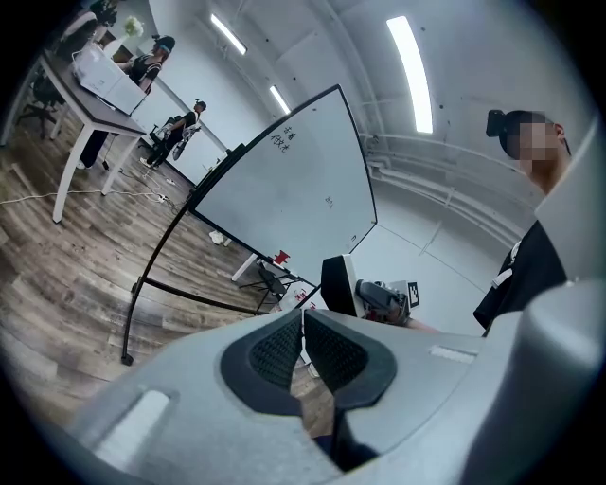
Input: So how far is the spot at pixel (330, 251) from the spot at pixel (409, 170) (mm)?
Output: 2414 mm.
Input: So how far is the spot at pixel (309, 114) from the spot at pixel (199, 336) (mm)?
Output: 839 mm.
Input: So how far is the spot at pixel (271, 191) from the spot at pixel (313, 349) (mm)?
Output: 701 mm.
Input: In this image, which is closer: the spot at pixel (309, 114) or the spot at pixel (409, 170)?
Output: The spot at pixel (309, 114).
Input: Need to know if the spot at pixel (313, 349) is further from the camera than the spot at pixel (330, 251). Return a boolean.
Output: False
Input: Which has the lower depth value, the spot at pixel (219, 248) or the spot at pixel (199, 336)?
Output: The spot at pixel (199, 336).
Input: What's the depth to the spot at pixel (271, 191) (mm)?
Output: 688 mm.
